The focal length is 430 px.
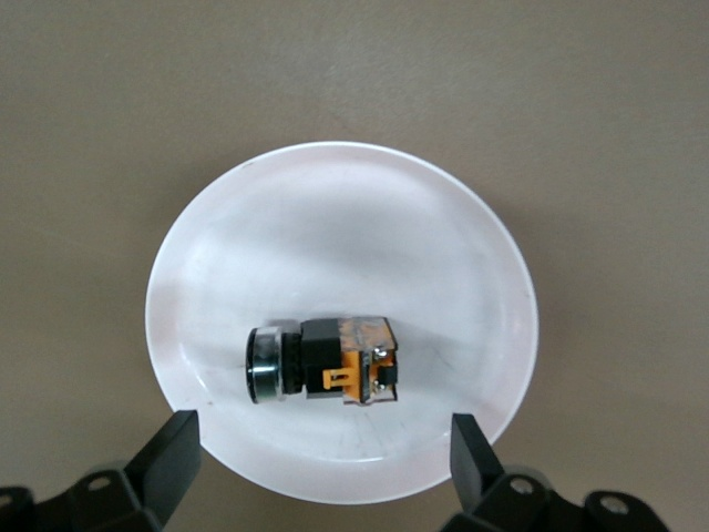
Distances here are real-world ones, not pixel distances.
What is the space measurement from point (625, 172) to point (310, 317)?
0.163 meters

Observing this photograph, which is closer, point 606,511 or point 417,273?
point 606,511

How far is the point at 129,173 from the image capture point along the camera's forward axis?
206 mm

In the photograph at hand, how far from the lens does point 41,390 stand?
242 millimetres

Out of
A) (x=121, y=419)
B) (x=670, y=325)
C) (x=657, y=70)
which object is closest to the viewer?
(x=657, y=70)

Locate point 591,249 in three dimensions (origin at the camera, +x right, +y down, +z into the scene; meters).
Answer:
(0.112, -0.009, 0.204)

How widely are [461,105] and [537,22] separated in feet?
0.147

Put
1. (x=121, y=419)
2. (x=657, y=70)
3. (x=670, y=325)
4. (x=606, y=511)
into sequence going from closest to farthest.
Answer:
(x=606, y=511) → (x=657, y=70) → (x=670, y=325) → (x=121, y=419)

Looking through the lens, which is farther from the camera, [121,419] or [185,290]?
[121,419]

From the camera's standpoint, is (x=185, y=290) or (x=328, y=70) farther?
(x=185, y=290)

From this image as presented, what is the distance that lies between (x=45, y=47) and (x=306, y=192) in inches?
5.28

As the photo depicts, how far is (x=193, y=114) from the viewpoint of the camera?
197mm

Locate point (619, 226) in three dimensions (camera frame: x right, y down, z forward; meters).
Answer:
(0.123, -0.019, 0.200)

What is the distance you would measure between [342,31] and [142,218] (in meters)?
0.130

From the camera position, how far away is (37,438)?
25.0 cm

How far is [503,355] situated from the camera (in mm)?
211

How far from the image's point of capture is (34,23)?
191mm

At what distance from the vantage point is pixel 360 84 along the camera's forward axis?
7.49 inches

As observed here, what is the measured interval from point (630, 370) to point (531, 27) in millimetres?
173

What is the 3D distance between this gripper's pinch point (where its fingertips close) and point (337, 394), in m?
0.027

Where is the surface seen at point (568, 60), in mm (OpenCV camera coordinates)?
(91, -89, 183)

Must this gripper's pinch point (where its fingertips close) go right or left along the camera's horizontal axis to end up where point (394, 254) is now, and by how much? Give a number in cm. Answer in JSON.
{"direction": "right", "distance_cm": 2.9}

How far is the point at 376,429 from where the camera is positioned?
23.4 centimetres

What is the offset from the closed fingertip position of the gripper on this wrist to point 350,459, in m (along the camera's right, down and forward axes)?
(0.007, 0.046, 0.072)

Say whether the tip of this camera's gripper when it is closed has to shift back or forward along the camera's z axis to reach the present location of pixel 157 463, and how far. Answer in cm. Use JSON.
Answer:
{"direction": "back", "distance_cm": 4.5}

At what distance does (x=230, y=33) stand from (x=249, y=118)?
36 millimetres

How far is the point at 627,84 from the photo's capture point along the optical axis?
184 millimetres
